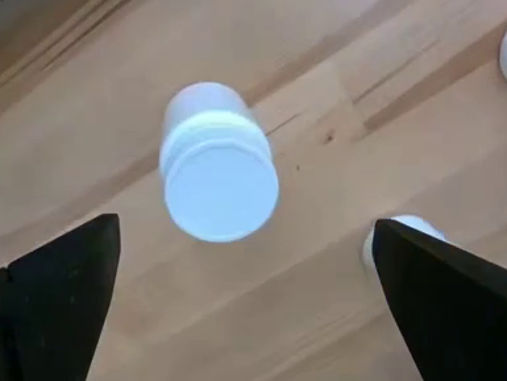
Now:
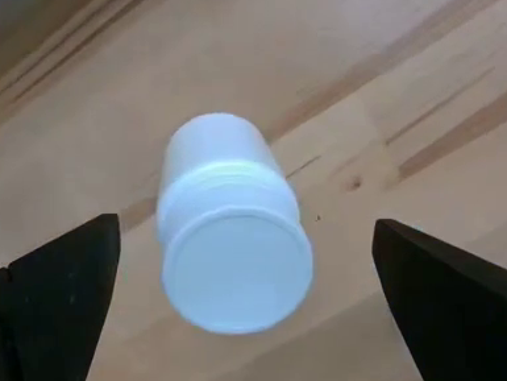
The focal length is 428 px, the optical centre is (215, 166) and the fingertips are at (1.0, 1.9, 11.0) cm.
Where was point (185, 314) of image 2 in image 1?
[183, 226]
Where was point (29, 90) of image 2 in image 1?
[51, 63]
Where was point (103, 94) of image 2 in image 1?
[113, 65]
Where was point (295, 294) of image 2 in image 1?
[263, 211]
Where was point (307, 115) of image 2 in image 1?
[285, 80]
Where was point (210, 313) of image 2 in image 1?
[202, 223]
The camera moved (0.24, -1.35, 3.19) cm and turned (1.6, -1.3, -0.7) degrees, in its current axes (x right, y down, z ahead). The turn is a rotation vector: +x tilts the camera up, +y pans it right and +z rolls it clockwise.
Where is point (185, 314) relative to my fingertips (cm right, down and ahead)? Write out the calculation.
In image 1: (183, 226)
Lens distortion: small
With the camera's turn undone = (183, 226) rotated by (-1.6, 1.3, 0.7) degrees = (192, 238)
Shift in y = 238 - 314 = -76 px
Pixels from centre = 238 - 166 = 72 px
Depth = (focal length * move down - pixels from centre * move ahead) / shift = (428 * (-1.35) - 72 * 3.19) / (-76) = (-577.8 - 229.68) / (-76) = -807.48 / (-76) = 10.6 cm
Right of the camera = (x - centre x) * depth / focal length = (185 - 215) * 10.6 / 428 = -0.7 cm
Down from the camera = (y - centre y) * depth / focal length = (314 - 166) * 10.6 / 428 = 3.7 cm
From the fingertips = (right, down, depth) - fingertips = (-0.7, 3.7, 10.6) - (1.0, 1.9, 11.0) = (-1.7, 1.8, -0.4) cm
Would closing now pinch that exact spot? maybe
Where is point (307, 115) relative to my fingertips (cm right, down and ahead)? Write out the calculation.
In image 1: (285, 80)
Lens distortion: small
With the camera's turn undone = (285, 80) rotated by (-1.6, 1.3, 0.7) degrees = (296, 93)
Shift in y = 93 - 115 = -22 px
Pixels from centre = 93 - 166 = -73 px
Depth = (focal length * move down - pixels from centre * move ahead) / shift = (428 * (-1.35) - (-73) * 3.19) / (-22) = (-577.8 - (-232.87)) / (-22) = -344.93 / (-22) = 15.7 cm
Right of the camera = (x - centre x) * depth / focal length = (307 - 215) * 15.7 / 428 = 3.4 cm
Down from the camera = (y - centre y) * depth / focal length = (115 - 166) * 15.7 / 428 = -1.9 cm
From the fingertips = (right, down, depth) - fingertips = (3.4, -1.9, 15.7) - (1.0, 1.9, 11.0) = (2.4, -3.8, 4.7) cm
Would closing now pinch that exact spot? no
